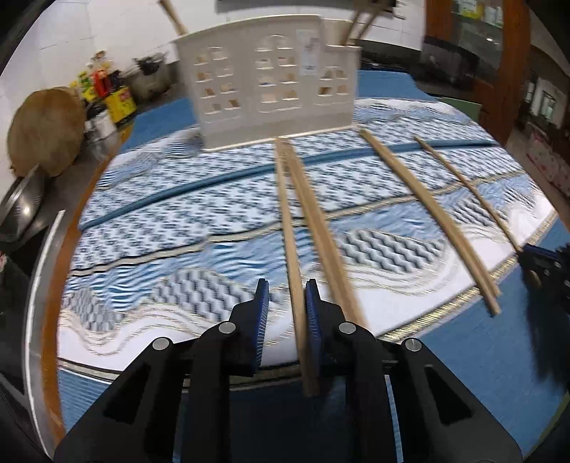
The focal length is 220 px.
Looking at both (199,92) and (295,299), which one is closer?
(295,299)

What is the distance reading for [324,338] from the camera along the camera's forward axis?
73 millimetres

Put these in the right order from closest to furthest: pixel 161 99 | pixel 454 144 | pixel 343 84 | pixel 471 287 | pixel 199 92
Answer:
pixel 471 287 < pixel 199 92 < pixel 343 84 < pixel 454 144 < pixel 161 99

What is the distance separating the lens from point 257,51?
15.4 cm

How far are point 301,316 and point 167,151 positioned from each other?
26.4 cm

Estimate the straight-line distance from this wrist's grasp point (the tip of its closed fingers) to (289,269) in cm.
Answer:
1.3

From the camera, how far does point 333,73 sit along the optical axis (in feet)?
0.61

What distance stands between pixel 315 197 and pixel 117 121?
2.359ft

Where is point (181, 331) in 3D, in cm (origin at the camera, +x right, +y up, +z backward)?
(-6.7, -6.4, -11.7)

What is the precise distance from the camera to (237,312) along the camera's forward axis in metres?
0.09

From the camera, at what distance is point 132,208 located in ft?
0.62

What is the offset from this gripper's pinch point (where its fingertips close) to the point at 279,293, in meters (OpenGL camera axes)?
(-0.005, -0.004, -0.001)

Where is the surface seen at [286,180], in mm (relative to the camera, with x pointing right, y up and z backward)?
(-1, 44, -192)

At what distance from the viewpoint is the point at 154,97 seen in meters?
0.63

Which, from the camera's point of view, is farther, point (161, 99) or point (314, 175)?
point (161, 99)

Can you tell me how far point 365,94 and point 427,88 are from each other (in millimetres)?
558

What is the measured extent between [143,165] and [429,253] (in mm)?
332

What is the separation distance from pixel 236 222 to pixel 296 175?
68 mm

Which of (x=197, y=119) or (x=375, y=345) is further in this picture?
(x=197, y=119)

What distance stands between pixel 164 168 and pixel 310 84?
19.0 centimetres

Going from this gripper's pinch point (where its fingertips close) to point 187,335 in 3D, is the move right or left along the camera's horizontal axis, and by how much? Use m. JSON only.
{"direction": "left", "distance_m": 0.063}

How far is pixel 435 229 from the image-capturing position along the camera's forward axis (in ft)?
0.49

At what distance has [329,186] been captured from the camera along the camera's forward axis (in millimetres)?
186

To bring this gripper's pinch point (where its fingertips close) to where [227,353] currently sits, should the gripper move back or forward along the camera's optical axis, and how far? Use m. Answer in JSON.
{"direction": "back", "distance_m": 0.068}

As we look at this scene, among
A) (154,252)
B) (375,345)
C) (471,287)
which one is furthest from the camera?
(154,252)

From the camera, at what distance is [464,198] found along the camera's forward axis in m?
0.17

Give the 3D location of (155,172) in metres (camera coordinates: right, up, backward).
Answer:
(-0.158, 0.070, -0.223)
